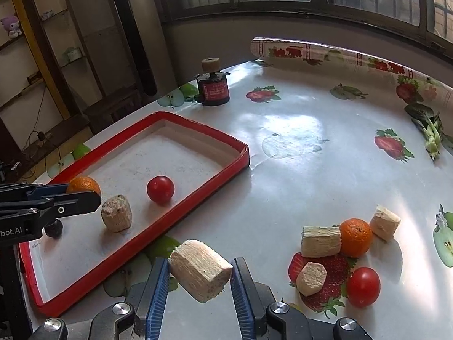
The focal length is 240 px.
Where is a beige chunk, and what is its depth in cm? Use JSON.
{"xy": [197, 267], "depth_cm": 11.1}
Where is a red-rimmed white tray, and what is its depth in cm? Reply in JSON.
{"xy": [199, 157], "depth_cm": 32.2}
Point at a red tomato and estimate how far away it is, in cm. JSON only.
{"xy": [364, 283], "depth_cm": 14.4}
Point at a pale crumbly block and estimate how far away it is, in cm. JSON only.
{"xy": [320, 241], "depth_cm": 18.0}
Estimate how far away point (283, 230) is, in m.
0.223
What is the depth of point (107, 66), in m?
1.706
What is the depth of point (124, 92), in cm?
154.7
